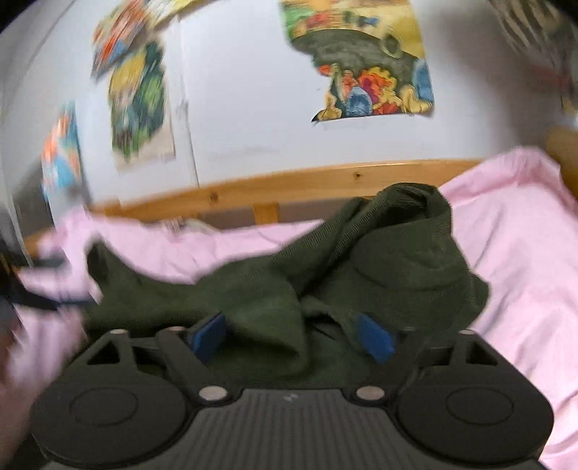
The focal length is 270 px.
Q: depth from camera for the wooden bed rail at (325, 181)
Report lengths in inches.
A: 18.2 inches.
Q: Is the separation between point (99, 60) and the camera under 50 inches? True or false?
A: True.
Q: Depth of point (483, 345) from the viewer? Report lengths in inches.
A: 2.8 inches.
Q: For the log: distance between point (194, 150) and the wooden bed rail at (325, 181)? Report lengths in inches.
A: 13.2 inches.
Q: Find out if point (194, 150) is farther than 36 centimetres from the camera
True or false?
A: True.
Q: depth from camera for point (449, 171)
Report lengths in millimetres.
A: 384 millimetres.
